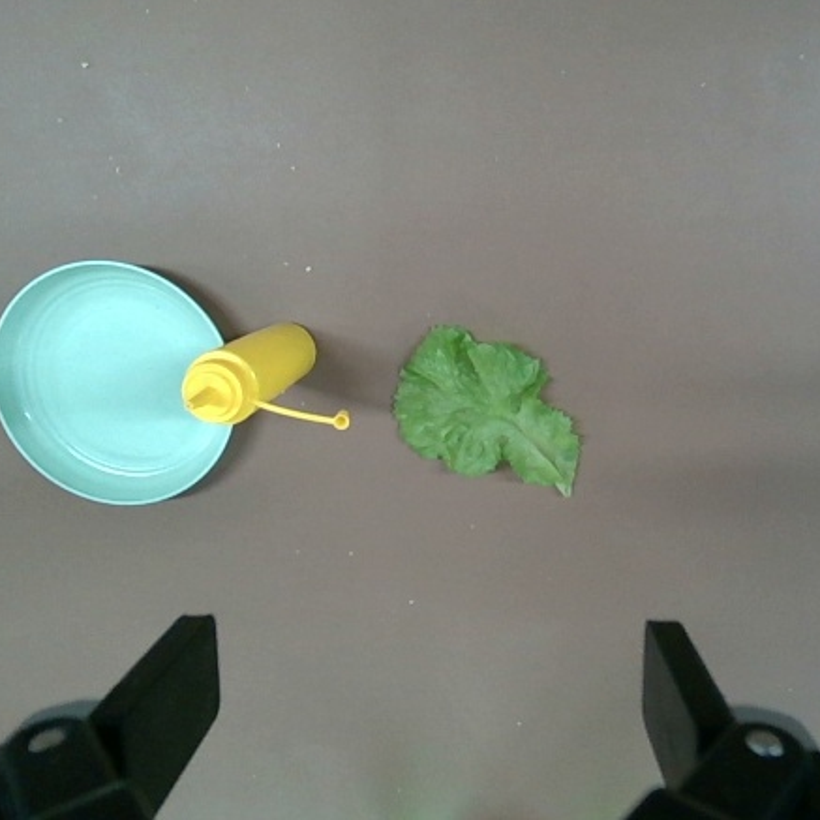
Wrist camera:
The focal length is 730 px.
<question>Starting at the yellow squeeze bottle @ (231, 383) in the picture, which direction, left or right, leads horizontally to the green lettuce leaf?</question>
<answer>right</answer>
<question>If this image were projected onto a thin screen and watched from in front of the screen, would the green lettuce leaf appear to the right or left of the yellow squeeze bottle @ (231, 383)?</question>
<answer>right</answer>
